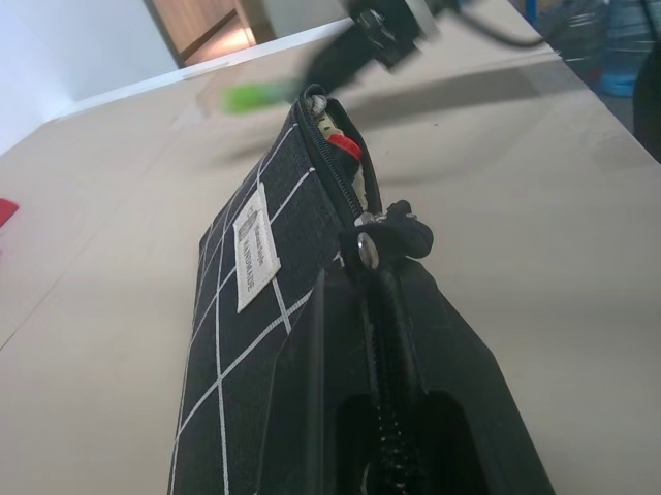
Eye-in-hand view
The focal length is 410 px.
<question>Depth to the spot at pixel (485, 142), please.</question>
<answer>Somewhere near 26.1 cm.</answer>
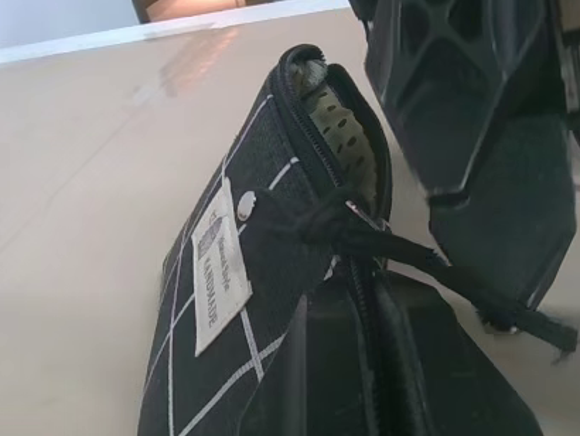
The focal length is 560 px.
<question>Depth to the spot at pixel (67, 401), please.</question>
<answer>Somewhere near 21.2 cm.</answer>
